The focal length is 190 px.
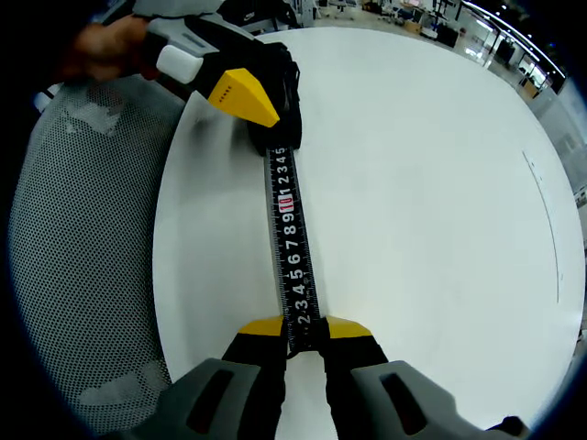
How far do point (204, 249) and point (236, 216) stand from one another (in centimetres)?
3.9

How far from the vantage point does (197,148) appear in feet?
0.592

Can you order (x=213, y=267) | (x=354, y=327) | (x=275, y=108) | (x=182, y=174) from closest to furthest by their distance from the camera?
(x=354, y=327) → (x=275, y=108) → (x=213, y=267) → (x=182, y=174)

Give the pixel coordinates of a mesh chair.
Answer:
(82, 239)

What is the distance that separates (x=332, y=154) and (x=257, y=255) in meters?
0.107

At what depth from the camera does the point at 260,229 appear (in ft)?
0.485

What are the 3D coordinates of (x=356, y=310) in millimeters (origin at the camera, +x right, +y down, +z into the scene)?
(39, 60, 126)

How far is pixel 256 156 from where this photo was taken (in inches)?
6.65

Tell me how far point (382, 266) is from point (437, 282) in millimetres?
53

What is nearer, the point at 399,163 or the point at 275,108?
the point at 275,108

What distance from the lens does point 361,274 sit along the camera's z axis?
0.133 metres

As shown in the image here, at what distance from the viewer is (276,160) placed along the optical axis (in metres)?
0.150

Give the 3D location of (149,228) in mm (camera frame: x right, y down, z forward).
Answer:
(-169, 3, 169)

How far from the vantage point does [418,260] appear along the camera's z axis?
13.2cm

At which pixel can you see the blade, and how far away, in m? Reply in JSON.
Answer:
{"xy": [285, 229], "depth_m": 0.133}

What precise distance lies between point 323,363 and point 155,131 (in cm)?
31.5

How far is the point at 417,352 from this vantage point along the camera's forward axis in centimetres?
11.0

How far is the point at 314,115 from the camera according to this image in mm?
180

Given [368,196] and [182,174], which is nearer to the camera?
[368,196]
